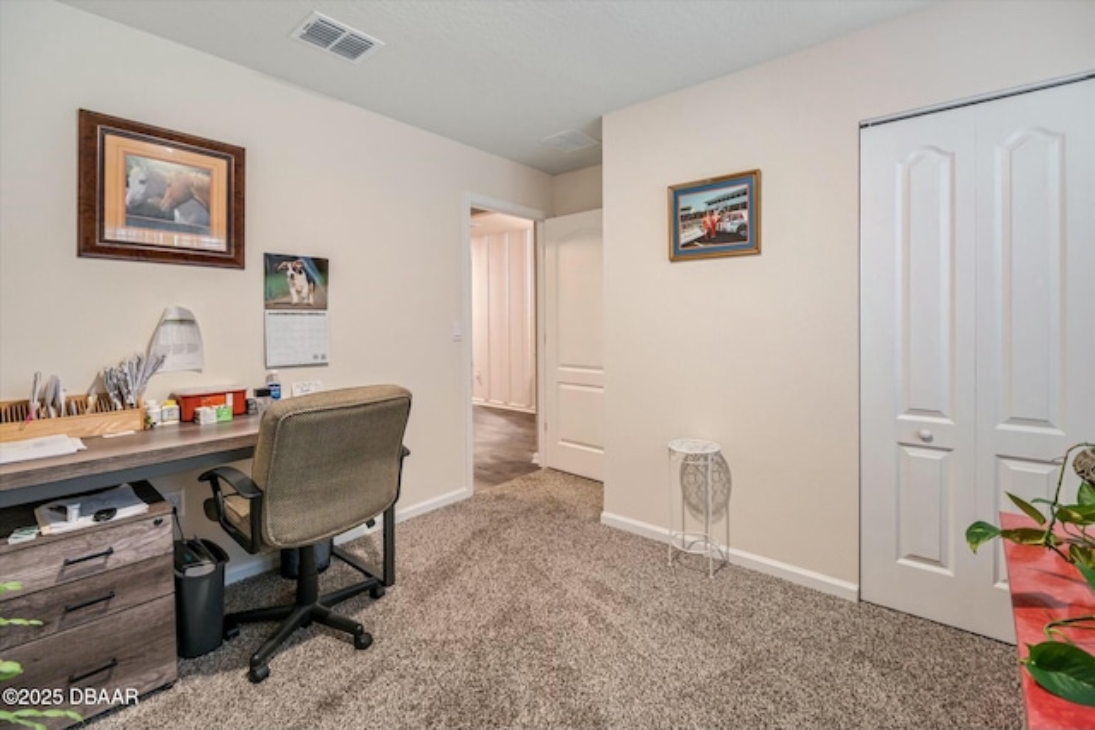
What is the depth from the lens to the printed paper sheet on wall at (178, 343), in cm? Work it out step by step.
Edges: (175, 306), (175, 372)
Physical size across the view ≈ 30.4 cm
Size in pixels = 372 − 306 = 66 px
Focal length ≈ 510 px
Depth = focal length × physical size ÷ size in pixels = 510 × 30.4 ÷ 66 = 234.9 cm
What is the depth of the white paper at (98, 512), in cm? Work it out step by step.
Edges: (36, 523), (142, 499)
Physical size across the view ≈ 36.9 cm
Size in pixels = √((142 − 36)² + (523 − 499)²) = 109 px
Depth = focal length × physical size ÷ size in pixels = 510 × 36.9 ÷ 109 = 172.7 cm
